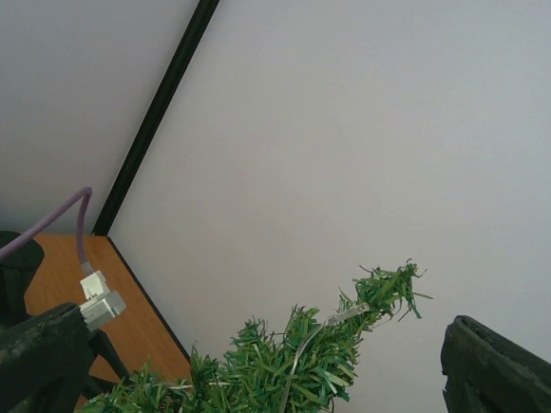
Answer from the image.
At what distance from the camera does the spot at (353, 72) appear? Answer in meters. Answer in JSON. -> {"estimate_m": 0.608}
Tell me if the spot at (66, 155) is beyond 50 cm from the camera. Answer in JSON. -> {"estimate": true}
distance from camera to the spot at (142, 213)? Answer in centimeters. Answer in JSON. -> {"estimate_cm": 89.7}
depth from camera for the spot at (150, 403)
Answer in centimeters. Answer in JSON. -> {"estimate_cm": 28.1}
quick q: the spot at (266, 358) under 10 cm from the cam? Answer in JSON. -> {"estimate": false}
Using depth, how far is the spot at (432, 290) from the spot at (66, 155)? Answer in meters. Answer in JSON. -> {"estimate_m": 0.788}
